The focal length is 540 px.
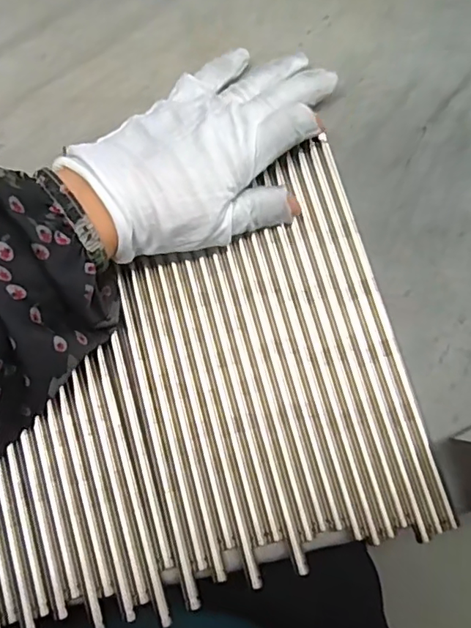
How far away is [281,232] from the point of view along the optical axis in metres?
0.309

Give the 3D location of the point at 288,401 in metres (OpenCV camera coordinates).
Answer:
(0.028, 0.046, 0.289)

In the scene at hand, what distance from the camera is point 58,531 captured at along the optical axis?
0.913 feet

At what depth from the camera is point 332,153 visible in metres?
0.321

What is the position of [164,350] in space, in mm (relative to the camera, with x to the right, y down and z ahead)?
(-39, 20, 296)

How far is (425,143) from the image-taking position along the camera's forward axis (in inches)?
12.71

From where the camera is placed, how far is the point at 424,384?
295 mm

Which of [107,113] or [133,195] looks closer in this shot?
[133,195]

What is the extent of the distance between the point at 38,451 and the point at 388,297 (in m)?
0.207

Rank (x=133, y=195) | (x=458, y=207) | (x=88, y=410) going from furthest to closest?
(x=458, y=207) → (x=88, y=410) → (x=133, y=195)

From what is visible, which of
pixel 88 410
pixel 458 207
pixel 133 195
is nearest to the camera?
pixel 133 195

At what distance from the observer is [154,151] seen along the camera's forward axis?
273 millimetres

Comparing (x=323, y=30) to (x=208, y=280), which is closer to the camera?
(x=208, y=280)

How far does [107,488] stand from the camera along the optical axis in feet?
0.926

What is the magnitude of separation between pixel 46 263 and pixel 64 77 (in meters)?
0.166

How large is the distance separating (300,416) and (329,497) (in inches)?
1.66

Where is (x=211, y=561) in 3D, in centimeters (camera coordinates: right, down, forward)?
(-1.2, 12.3, 27.5)

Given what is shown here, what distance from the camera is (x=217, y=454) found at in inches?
11.22

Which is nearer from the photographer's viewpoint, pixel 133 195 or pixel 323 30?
pixel 133 195

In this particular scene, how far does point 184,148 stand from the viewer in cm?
27.4

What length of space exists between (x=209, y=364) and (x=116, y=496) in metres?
0.082

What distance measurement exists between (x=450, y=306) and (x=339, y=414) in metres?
0.088

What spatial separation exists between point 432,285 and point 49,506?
23.8 centimetres
